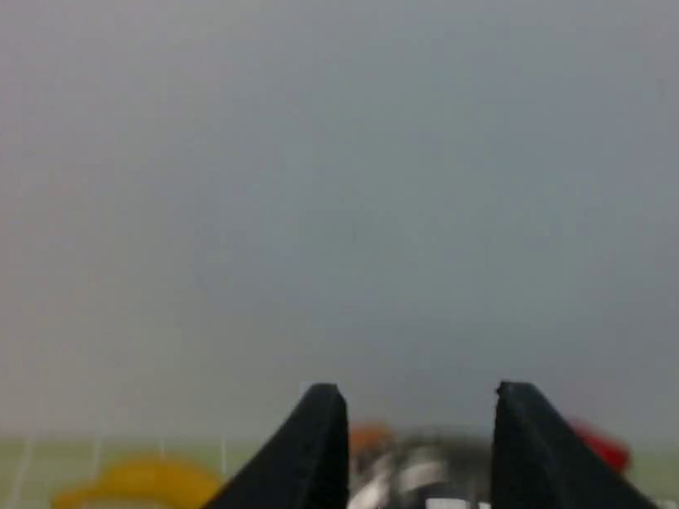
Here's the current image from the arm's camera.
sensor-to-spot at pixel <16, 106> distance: 451 mm
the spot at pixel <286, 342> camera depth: 572 mm
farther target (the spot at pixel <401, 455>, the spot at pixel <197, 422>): the spot at pixel <197, 422>
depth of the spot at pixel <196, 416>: 597 mm
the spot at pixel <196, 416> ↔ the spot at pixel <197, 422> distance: 7 mm
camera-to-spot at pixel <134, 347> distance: 554 mm
